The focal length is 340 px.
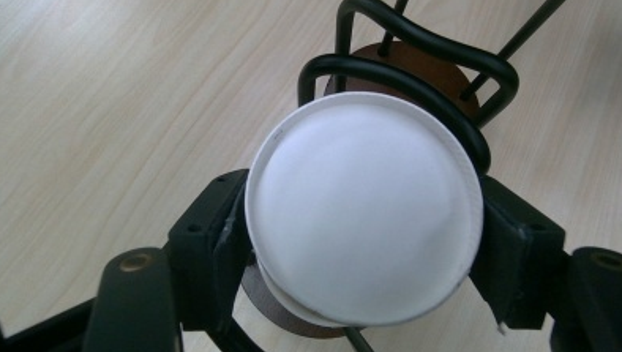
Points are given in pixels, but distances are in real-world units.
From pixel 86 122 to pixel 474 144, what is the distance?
0.25 metres

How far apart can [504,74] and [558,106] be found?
0.594ft

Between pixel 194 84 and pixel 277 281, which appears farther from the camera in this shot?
pixel 194 84

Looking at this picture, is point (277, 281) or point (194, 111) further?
point (194, 111)

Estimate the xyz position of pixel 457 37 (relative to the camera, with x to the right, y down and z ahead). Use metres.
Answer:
(0.111, -0.106, 0.256)

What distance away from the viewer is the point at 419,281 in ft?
0.24

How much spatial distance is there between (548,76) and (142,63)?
11.72 inches

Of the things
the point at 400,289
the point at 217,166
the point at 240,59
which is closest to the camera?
the point at 400,289

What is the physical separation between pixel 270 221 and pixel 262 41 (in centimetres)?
20.9

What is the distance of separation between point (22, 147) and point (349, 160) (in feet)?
0.82

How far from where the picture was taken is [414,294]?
0.238ft

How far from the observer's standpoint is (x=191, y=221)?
0.07 meters

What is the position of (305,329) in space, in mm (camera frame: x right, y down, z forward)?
(-3, 86, 192)

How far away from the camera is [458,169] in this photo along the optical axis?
0.08 meters

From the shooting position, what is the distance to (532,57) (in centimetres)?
25.2

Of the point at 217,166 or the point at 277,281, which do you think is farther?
the point at 217,166

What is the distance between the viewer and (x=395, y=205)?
3.00 inches

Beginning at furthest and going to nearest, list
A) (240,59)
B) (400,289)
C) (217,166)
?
(240,59)
(217,166)
(400,289)

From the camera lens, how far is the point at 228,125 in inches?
9.25

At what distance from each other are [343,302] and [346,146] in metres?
0.03

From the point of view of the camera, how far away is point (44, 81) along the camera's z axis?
0.24m

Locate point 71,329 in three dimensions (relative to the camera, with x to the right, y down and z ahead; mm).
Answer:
(-43, 27, 62)

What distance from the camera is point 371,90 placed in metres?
0.23
